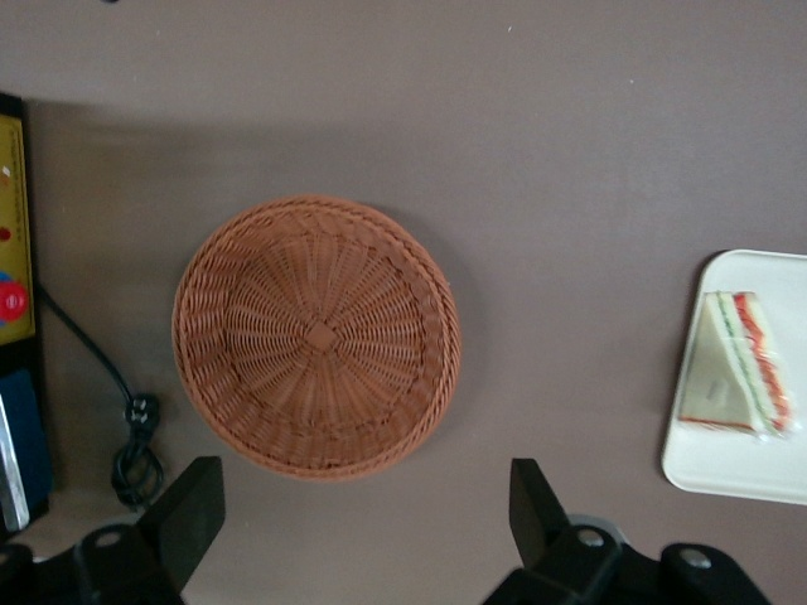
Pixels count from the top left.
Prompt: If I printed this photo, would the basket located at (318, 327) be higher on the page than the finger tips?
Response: yes

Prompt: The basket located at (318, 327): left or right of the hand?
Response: left

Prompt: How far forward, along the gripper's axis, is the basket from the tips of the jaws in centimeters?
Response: 36.6

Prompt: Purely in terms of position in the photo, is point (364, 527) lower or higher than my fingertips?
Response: lower

